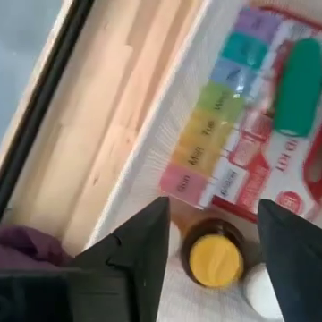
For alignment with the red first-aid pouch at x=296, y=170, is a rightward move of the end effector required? Yes.
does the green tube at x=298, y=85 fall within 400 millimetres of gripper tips Yes.
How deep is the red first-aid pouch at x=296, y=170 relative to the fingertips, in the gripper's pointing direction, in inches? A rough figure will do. 8 inches.
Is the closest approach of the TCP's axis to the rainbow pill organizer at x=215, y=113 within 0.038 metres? Yes.
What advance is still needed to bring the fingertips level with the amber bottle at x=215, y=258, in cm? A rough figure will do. 13 centimetres.
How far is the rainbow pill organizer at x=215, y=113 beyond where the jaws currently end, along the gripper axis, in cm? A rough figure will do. 21 centimetres.
